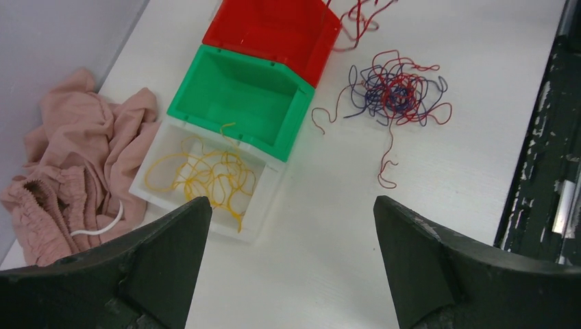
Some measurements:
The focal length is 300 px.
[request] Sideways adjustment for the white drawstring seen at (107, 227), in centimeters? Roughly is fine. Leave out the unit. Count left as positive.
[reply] 27
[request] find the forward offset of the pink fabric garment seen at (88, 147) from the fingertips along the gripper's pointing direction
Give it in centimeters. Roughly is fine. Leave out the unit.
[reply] 23
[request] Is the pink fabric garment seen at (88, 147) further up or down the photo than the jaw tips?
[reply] up
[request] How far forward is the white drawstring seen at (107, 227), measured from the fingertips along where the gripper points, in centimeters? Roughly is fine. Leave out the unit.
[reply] 12
